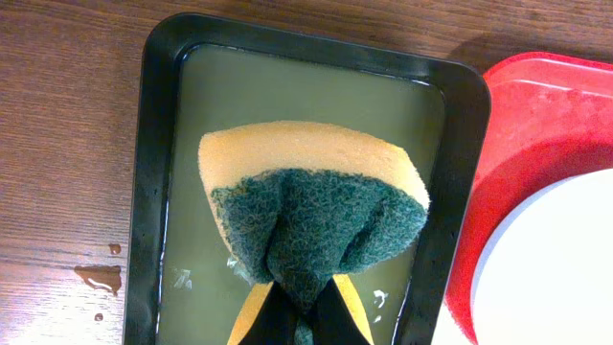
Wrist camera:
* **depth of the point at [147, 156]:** 17.4 cm
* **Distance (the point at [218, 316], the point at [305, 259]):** 18.2 cm
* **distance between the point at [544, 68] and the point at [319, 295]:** 22.0 cm
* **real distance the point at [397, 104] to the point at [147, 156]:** 15.5 cm
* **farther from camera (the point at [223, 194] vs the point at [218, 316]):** The point at [218, 316]
